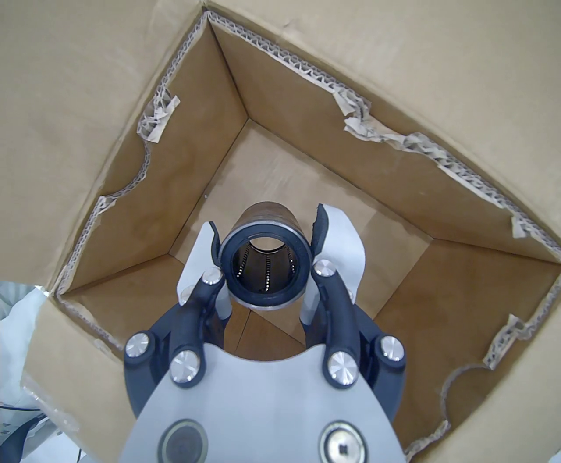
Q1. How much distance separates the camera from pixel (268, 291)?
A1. 4.1in

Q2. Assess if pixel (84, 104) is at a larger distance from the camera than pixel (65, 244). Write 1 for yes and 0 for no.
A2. 0

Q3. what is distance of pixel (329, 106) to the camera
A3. 5.3in

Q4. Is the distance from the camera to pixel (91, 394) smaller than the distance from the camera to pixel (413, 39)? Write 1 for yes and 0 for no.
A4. 0

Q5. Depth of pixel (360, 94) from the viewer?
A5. 4.6in

